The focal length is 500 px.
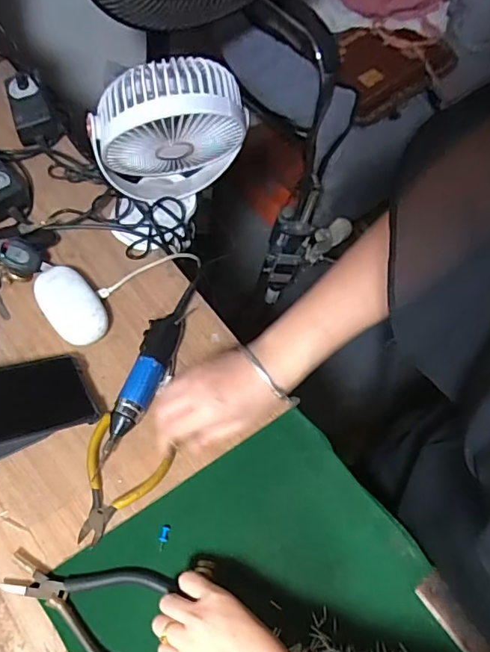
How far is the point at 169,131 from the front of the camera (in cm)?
52.6

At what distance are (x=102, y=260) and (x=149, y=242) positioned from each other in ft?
0.189

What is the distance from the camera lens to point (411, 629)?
0.439 metres

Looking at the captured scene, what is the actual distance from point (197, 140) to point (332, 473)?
1.203 ft

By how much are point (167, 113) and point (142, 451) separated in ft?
1.019

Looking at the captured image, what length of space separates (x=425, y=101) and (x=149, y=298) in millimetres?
1219

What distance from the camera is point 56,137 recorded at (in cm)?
66.3

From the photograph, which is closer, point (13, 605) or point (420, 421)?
point (13, 605)

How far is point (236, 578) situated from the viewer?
0.433 meters

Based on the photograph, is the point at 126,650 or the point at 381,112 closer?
the point at 126,650

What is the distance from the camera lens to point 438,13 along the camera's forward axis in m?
1.642

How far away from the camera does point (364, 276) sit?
41.9 centimetres

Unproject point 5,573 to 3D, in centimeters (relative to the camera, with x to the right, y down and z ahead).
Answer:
(-21.6, 22.3, 39.5)

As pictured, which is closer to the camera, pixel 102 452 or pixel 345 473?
pixel 102 452

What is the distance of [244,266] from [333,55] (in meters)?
0.582

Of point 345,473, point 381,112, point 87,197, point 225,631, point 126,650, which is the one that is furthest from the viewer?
point 381,112

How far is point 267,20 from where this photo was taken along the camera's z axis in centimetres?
131.6

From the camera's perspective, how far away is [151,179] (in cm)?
64.5

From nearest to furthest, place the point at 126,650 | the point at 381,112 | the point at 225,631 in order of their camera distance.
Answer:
the point at 225,631 < the point at 126,650 < the point at 381,112

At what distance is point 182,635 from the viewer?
0.346 metres

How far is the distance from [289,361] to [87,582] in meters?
0.260

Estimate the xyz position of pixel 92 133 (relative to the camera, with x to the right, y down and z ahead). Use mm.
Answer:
(-158, -187, 538)

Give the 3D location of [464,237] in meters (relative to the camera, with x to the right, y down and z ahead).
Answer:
(0.153, -0.056, 0.413)
